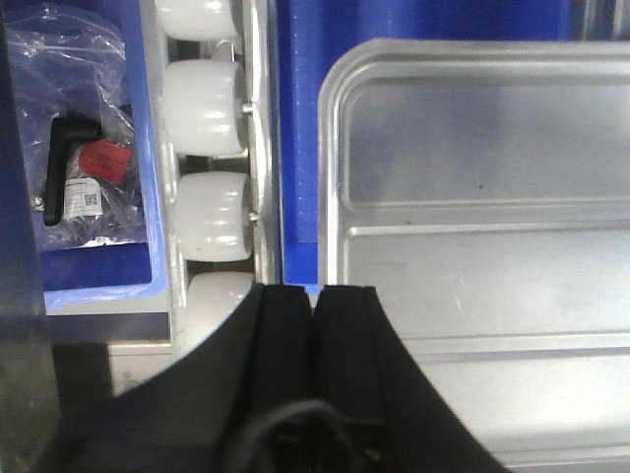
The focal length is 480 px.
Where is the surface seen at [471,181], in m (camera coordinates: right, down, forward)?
(0.058, -0.012, 0.170)

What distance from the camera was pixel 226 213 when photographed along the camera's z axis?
0.565 ft

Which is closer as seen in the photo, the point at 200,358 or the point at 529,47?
the point at 200,358

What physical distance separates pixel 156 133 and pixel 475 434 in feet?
0.55

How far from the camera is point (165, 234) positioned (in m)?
0.19

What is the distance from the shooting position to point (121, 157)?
627 millimetres

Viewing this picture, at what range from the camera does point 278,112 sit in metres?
0.19

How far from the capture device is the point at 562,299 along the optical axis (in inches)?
7.18

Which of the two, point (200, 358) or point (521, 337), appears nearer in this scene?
point (200, 358)

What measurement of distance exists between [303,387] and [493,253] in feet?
0.40

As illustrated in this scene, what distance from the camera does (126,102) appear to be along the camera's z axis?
2.007 ft

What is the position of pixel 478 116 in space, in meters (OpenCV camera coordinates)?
(0.058, -0.033, 0.163)

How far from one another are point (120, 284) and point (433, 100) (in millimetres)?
537

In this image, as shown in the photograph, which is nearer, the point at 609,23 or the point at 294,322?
the point at 294,322

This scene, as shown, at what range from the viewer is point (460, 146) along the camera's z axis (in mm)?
165

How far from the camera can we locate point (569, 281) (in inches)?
7.11

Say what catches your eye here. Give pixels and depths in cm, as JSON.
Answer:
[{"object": "tray", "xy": [473, 247], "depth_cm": 17.6}, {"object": "black handle", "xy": [58, 163], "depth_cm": 61.8}]

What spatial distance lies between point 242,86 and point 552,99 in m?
0.10
